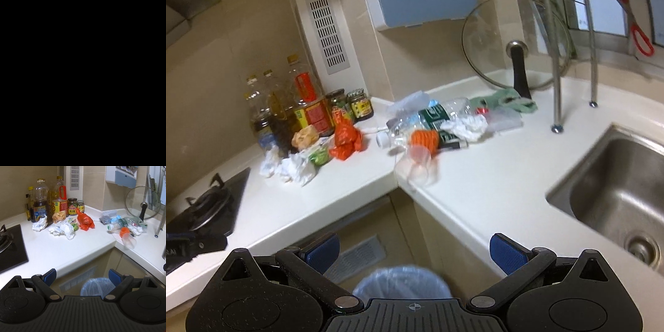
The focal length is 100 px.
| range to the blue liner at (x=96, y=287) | 55.6 cm. |
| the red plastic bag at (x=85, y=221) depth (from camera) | 49.0 cm. |
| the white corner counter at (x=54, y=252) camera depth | 35.9 cm. |
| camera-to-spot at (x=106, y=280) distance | 54.5 cm. |
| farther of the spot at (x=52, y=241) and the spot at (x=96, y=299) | The spot at (x=52, y=241). |
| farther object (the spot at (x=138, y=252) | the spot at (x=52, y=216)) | The spot at (x=52, y=216). |
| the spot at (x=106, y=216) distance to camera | 55.4 cm. |
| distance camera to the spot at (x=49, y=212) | 49.6 cm. |
